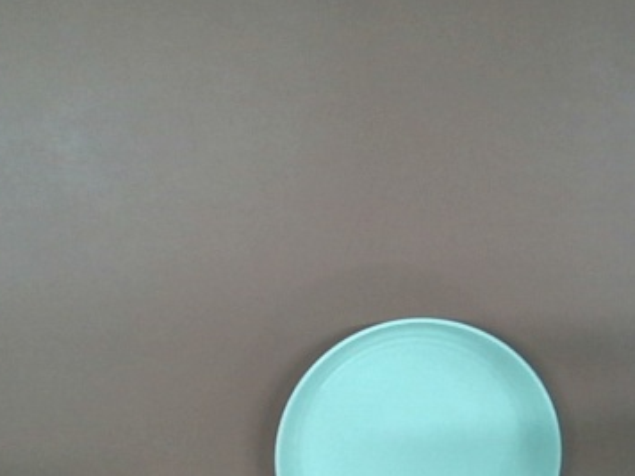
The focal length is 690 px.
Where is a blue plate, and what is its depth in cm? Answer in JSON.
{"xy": [421, 441], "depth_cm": 49.6}
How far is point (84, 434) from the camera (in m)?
0.498
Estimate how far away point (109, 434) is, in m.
0.499
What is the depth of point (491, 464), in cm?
49.9
